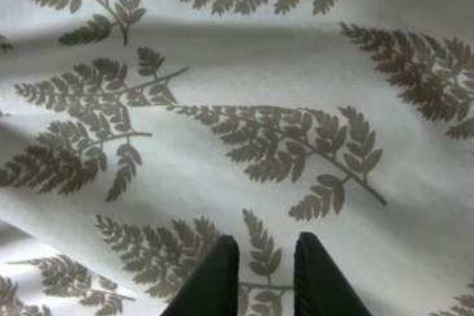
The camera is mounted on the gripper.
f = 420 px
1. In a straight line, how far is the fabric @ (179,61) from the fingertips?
0.099 metres
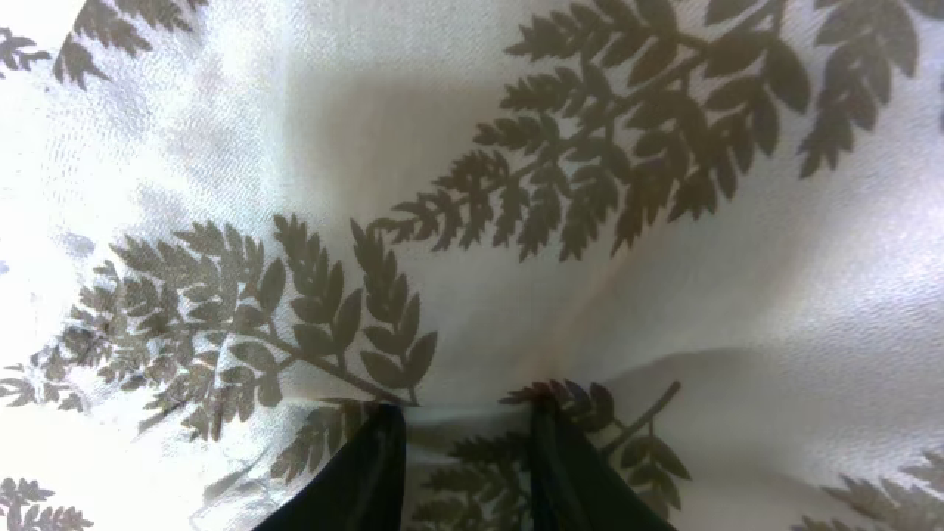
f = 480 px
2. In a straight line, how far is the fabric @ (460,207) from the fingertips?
0.046 metres
